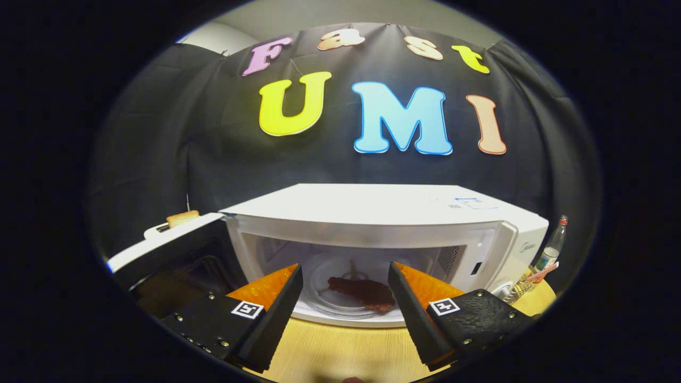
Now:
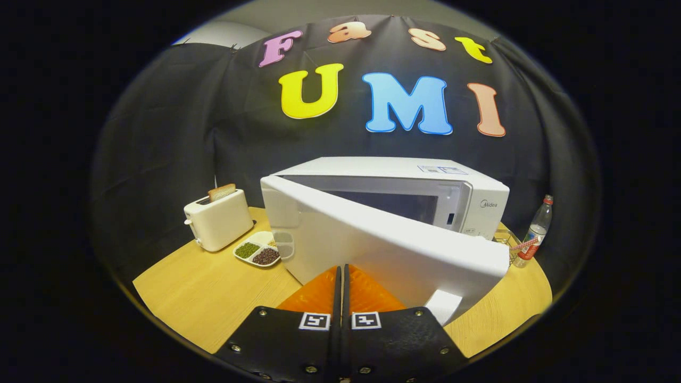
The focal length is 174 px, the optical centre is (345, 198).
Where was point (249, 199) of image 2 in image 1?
hidden
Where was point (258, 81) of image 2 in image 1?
[239, 91]
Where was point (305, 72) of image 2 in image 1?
[289, 82]
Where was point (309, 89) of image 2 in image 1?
[291, 100]
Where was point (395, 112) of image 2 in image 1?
[389, 128]
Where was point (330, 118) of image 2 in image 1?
[312, 136]
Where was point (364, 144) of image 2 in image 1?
[351, 167]
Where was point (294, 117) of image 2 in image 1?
[272, 134]
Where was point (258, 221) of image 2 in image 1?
hidden
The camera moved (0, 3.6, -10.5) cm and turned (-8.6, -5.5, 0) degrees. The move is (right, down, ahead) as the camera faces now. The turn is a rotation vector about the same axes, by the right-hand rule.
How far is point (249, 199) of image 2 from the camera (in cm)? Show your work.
In image 1: hidden, so can't triangulate
Depth ≈ 79.7 cm
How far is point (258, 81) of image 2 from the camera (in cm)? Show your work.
In image 1: (239, 91)
Lens distortion: too large to triangulate
Depth ≈ 59.6 cm
